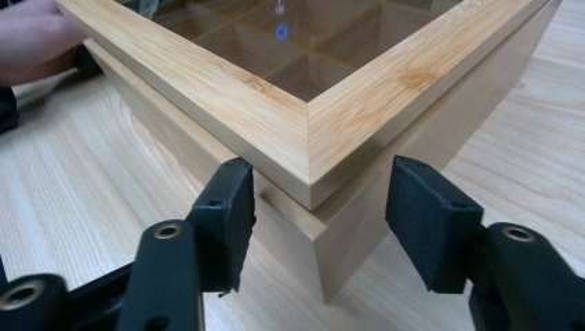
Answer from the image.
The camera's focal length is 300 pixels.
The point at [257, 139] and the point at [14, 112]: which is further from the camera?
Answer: point at [14, 112]
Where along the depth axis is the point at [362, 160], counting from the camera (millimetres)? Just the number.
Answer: 85
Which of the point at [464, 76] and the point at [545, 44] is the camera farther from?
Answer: point at [545, 44]
